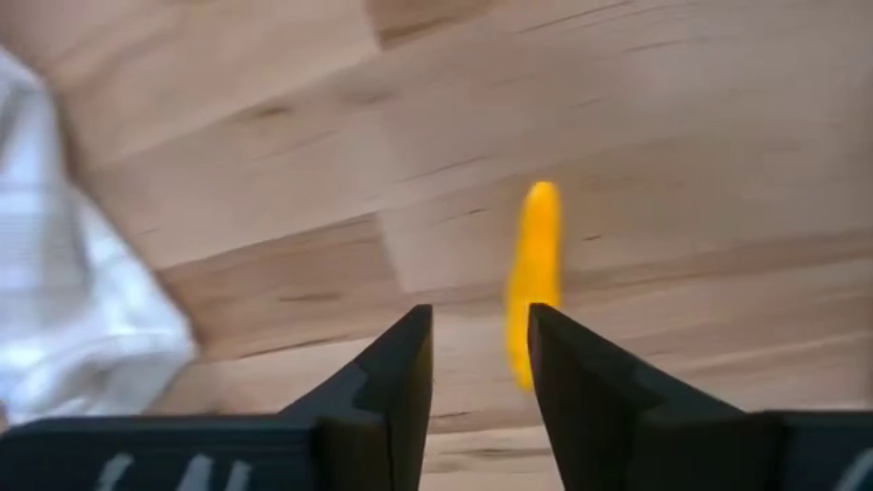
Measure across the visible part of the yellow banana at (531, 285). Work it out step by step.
Real span ≈ 1.6 cm
Opposite edges: (508, 284), (561, 287)
Span in the image = √((561 - 508)² + (287 - 284)²) = 53 px
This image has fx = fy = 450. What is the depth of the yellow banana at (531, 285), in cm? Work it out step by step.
Depth = focal length × real span / span in the image = 450 × 1.6 / 53 = 13.6 cm
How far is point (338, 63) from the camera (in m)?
0.135
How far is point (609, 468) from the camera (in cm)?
6.6
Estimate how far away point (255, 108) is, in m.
0.146
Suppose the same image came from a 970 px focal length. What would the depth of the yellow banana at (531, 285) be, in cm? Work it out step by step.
Depth = focal length × real span / span in the image = 970 × 1.6 / 53 = 29.3 cm
